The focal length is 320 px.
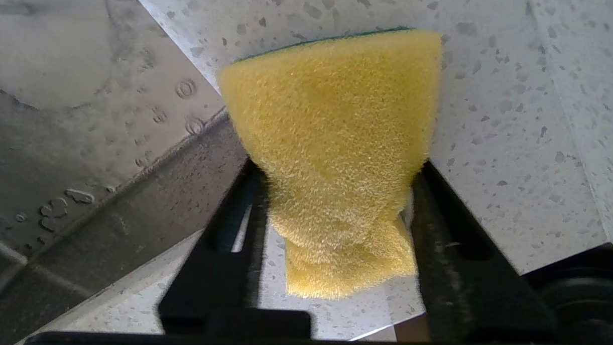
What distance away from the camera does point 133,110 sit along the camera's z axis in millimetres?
298

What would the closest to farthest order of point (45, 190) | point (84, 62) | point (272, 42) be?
point (272, 42) < point (84, 62) < point (45, 190)

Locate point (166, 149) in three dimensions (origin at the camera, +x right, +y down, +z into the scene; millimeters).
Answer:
(-138, -23, 318)

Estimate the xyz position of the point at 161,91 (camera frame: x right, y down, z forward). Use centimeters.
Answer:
(-13.5, -7.5, 29.8)

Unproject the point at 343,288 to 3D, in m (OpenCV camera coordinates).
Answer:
(0.015, 0.047, 0.131)

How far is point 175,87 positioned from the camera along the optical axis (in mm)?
301

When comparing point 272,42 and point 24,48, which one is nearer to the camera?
point 272,42

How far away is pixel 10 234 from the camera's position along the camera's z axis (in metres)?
0.38

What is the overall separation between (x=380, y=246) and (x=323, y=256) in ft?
0.07

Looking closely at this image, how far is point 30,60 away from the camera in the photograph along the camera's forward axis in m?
0.29

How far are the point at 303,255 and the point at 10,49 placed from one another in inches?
13.35

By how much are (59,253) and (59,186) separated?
91mm

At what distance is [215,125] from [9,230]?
0.29m

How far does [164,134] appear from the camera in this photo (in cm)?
31.1

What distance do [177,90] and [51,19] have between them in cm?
11.2

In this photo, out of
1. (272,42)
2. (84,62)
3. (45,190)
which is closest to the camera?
(272,42)

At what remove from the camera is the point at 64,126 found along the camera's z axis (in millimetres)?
307

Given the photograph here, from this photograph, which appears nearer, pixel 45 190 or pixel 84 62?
pixel 84 62

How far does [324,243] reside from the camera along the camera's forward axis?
0.12 meters

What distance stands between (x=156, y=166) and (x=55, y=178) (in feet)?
0.36

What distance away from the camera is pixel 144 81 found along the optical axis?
0.29 m

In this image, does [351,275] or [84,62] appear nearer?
[351,275]

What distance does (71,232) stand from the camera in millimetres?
365
